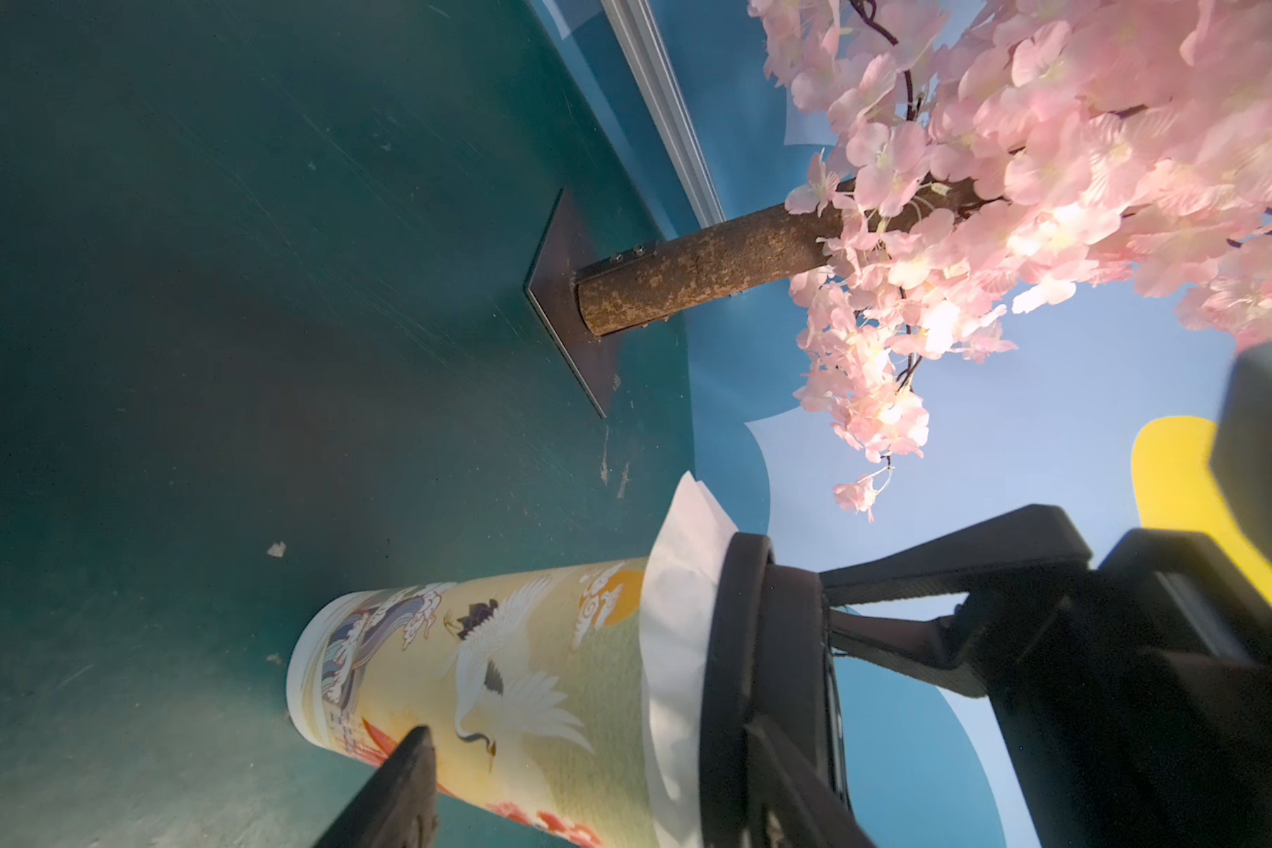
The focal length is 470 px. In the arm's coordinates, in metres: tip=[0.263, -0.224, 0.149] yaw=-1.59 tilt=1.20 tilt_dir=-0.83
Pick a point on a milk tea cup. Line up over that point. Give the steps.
Milk tea cup: at (507, 660)
Going straight down, the gripper lands at: (218, 651)
Gap right in the image: about 0.019 m
Gap up in the image: about 0.003 m
Image right, in the arm's axes = (cos(yaw), sin(yaw)) = (cos(-1.59), sin(-1.59)) = (-0.019, -1.000)
Image up, in the arm's axes = (-sin(yaw), cos(yaw)) = (1.000, -0.019)
Move = gap right * image right + gap up * image up = 0.019 * (-0.019, -1.000) + 0.003 * (1.000, -0.019) = (0.003, -0.019) m
New position = tip + move = (0.263, -0.224) + (0.003, -0.019) = (0.266, -0.243) m
Distance to move = sqrt(0.003^2 + (-0.019)^2) = 0.019 m
Lined up before the move (within 0.02 m)? 0.019 < 0.02, so yes
